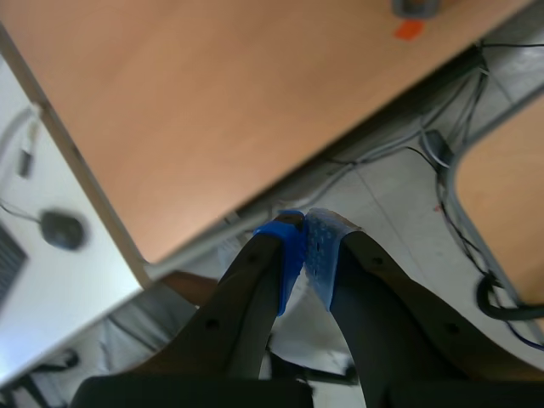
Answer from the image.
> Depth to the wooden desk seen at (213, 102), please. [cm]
Somewhere near 44.3cm.
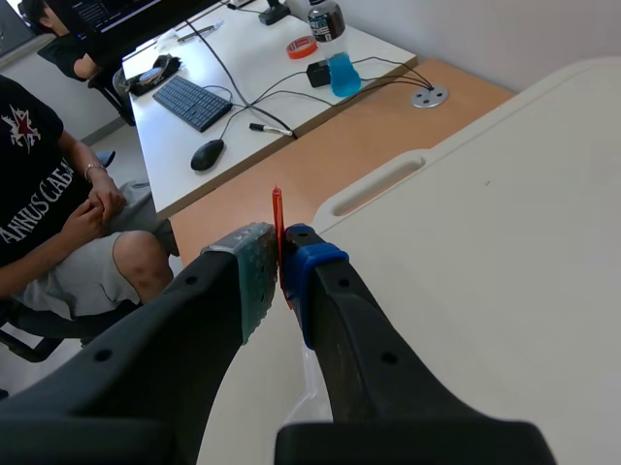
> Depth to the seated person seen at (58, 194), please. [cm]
Somewhere near 103.8cm.
